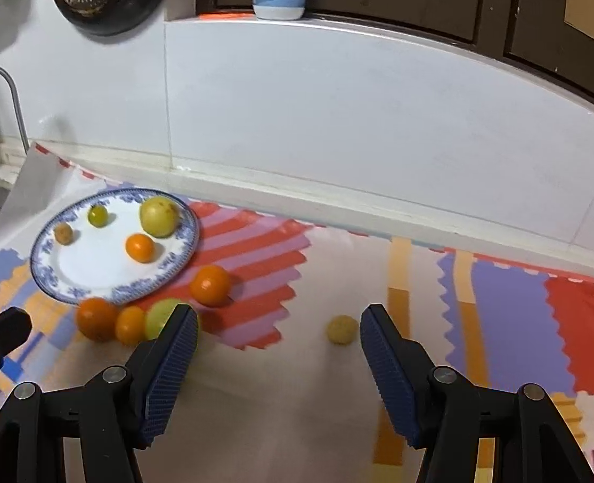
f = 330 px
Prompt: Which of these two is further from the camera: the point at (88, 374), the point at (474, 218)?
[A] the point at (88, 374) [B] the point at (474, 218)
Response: B

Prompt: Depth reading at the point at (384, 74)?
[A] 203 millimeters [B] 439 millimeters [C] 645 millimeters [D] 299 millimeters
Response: D

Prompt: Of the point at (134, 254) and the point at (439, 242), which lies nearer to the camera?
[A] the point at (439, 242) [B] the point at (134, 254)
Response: B

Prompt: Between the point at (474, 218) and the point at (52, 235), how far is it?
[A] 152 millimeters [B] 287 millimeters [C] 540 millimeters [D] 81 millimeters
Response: C

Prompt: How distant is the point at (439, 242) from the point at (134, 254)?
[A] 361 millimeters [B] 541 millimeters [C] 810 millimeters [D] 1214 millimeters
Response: A

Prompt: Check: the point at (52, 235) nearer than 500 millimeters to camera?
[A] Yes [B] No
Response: A

